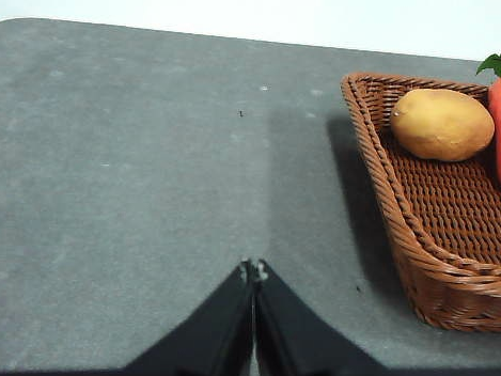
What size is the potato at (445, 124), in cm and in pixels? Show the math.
True size: about 8.5 cm
Opposite edges: (391, 124), (494, 124)
Size in the image = 494 - 391 = 103 px
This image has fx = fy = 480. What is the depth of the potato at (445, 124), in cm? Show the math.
Distance from the camera = focal length * true size / size in the image = 480 * 8.5 / 103 = 39.6 cm
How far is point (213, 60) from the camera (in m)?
0.638
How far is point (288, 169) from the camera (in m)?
0.421
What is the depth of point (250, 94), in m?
0.553
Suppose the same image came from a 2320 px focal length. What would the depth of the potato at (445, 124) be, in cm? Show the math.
Distance from the camera = focal length * true size / size in the image = 2320 * 8.5 / 103 = 191.5 cm
